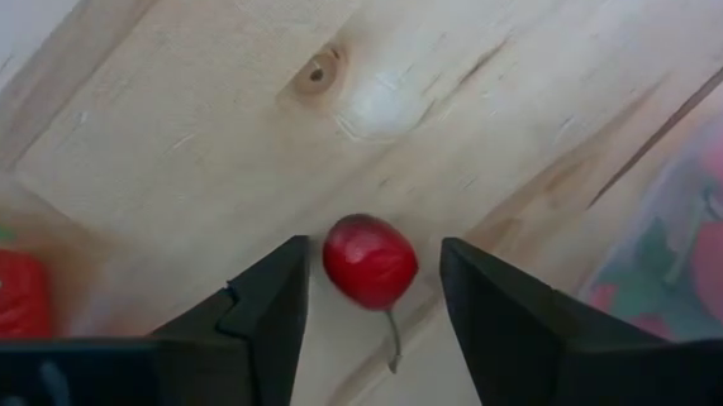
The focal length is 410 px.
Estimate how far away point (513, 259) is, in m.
0.128
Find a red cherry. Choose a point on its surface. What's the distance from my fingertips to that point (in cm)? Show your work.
Where the fingertips would meet: pixel (377, 255), depth ≈ 11.0 cm
Red cherry: pixel (371, 261), depth ≈ 9.7 cm
Ahead = object depth − fingertip depth = 9.7 − 11.0 = -1.3 cm
Right of the fingertips ≈ -0.2 cm
Down from the fingertips ≈ -0.1 cm
Straight-line distance = √(ahead² + right² + down²) = √((-1.3)² + (-0.2)² + (-0.1)²) = 1.3 cm
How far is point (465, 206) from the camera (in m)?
0.121
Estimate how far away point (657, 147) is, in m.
0.124
